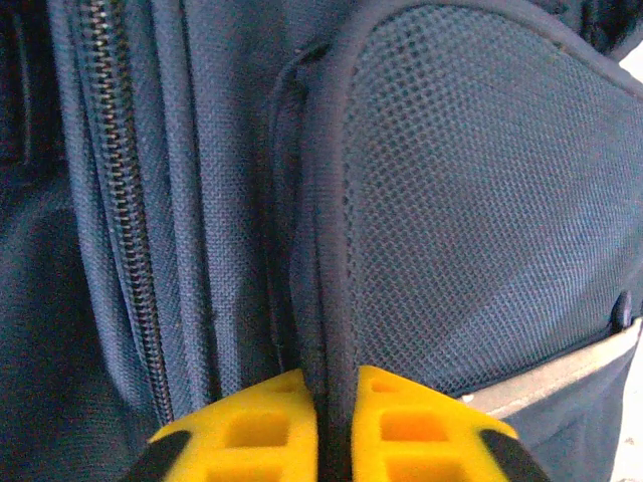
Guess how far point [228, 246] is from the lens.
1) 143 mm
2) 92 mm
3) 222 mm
2
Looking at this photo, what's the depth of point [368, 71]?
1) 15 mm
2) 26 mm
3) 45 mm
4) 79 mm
4
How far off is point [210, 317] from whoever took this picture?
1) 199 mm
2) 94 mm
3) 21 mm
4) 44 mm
2
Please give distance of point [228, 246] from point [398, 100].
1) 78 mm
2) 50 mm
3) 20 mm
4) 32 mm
2
